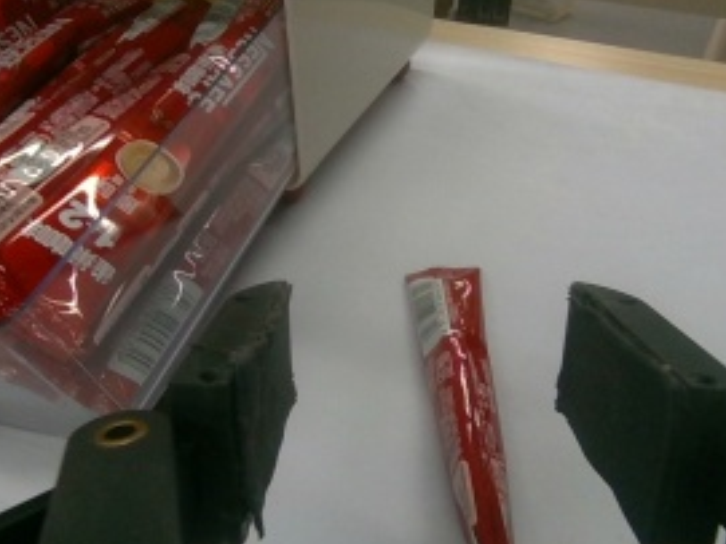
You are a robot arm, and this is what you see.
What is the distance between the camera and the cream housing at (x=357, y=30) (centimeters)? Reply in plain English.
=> The distance between the lens and the cream housing at (x=357, y=30) is 22.9 cm.
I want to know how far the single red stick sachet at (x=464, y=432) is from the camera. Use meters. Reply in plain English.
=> In camera coordinates, the single red stick sachet at (x=464, y=432) has a depth of 0.142 m.
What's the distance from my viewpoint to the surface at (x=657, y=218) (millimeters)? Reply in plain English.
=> From the lens, the surface at (x=657, y=218) is about 239 mm away.
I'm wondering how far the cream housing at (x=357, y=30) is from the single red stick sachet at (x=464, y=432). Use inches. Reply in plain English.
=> The distance from the single red stick sachet at (x=464, y=432) to the cream housing at (x=357, y=30) is 6.4 in.
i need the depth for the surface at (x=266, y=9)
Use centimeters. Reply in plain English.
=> Along the camera's viewing axis, the surface at (x=266, y=9) is 19.5 cm out.
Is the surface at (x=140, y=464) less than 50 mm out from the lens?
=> No
